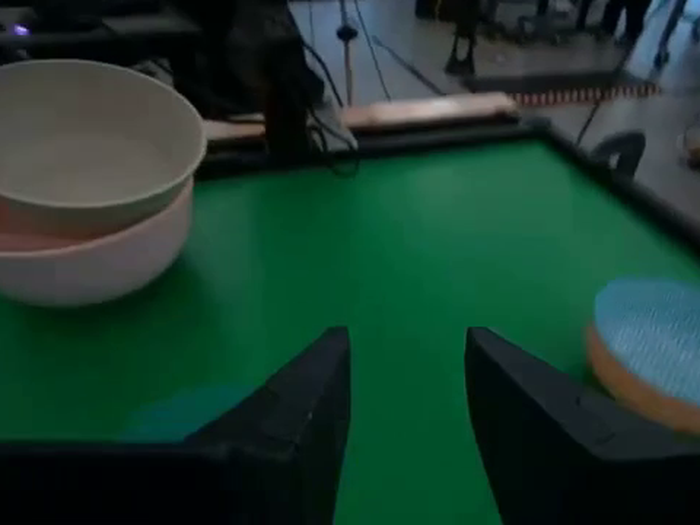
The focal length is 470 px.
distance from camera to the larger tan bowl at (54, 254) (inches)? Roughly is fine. About 12 in
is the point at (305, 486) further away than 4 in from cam Nope
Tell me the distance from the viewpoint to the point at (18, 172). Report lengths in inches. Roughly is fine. About 14 in
